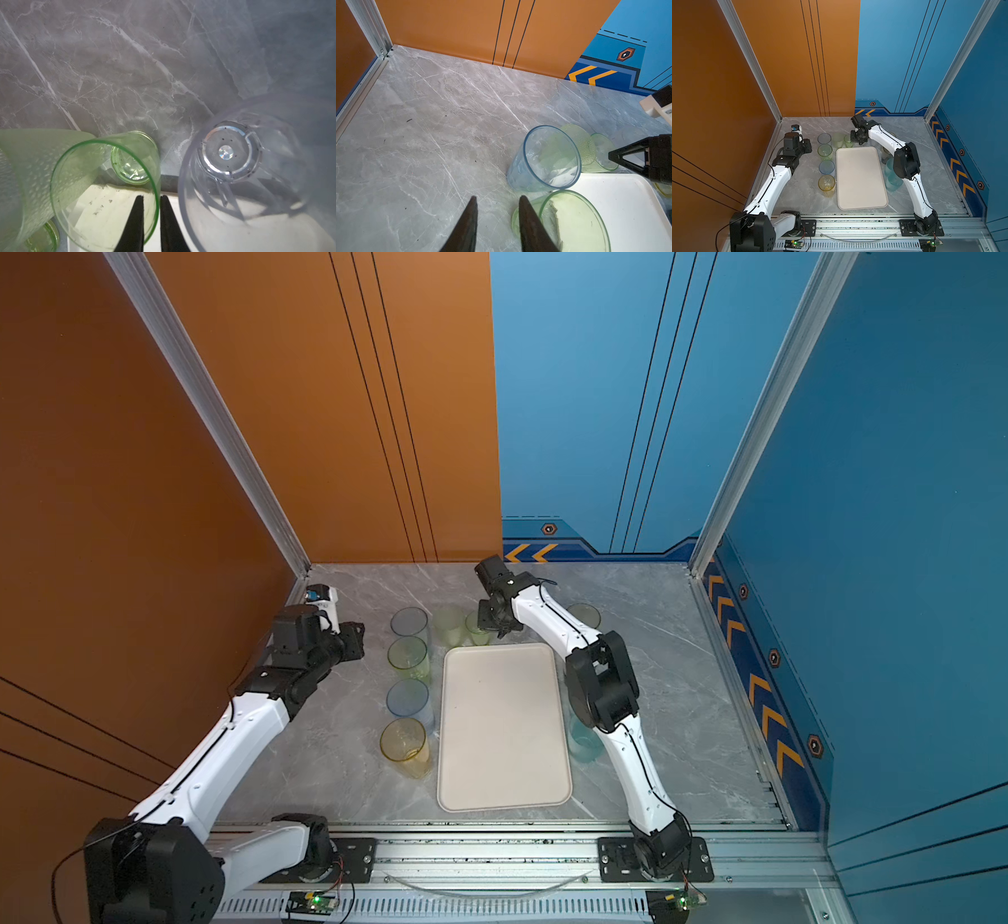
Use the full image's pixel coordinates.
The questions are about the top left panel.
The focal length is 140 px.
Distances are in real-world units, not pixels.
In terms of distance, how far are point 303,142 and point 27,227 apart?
0.223 meters

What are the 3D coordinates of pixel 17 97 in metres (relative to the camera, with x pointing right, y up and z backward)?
(-0.220, 0.038, -0.183)

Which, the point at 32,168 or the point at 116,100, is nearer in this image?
the point at 32,168

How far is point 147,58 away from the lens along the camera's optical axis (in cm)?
15.5

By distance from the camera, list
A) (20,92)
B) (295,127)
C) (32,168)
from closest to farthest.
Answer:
(32,168), (295,127), (20,92)

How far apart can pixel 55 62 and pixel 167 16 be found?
153 mm

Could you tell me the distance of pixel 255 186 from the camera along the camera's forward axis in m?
0.151

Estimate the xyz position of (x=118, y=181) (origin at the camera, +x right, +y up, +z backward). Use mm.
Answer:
(-58, -61, -163)

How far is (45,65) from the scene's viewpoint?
17.3cm

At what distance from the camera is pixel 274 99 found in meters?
0.143

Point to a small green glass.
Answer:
(79, 174)

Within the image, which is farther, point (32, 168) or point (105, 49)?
point (105, 49)

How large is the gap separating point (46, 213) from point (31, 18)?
9.20 inches

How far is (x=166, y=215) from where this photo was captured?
2.98 inches

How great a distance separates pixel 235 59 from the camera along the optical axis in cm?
14.4

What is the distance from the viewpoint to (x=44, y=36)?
170 mm

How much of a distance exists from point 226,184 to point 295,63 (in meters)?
0.123

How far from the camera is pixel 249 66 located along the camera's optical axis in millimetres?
144

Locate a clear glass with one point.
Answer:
(230,152)
